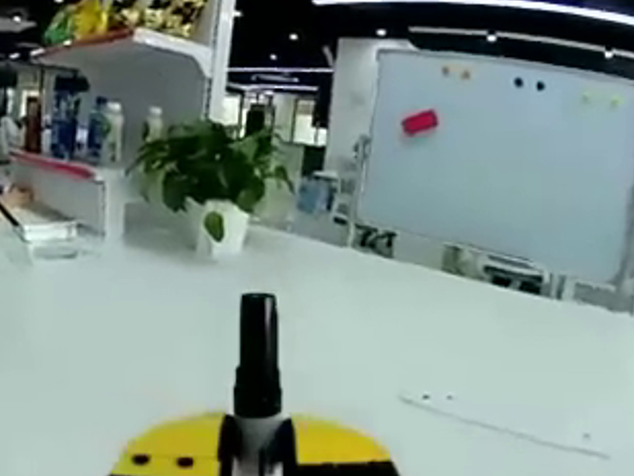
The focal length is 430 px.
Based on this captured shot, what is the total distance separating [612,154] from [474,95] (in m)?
0.46

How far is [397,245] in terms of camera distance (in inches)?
133.45

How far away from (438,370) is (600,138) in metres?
0.90

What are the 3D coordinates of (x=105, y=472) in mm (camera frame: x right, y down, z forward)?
(-179, 214, 309)

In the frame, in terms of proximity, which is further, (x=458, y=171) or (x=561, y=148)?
(x=458, y=171)

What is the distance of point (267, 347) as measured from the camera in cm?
11.2

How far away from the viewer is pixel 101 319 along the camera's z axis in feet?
1.91

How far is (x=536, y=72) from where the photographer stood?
108.6 cm

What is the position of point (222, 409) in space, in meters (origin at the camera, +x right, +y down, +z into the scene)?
(-0.100, 0.191, 0.444)

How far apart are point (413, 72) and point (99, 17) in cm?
97.7

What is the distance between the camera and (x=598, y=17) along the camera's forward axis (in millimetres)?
2879

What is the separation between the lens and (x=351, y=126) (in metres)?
5.01

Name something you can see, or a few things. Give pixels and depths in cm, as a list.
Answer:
- whiteboard (503, 165): 118.6 cm
- black-capped marker (255, 454): 10.3 cm

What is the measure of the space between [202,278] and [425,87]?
0.90 metres

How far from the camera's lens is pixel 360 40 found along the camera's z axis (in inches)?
189.85

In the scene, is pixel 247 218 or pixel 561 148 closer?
pixel 247 218

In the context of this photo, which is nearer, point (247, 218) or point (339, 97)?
point (247, 218)

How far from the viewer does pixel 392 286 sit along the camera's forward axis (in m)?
0.92
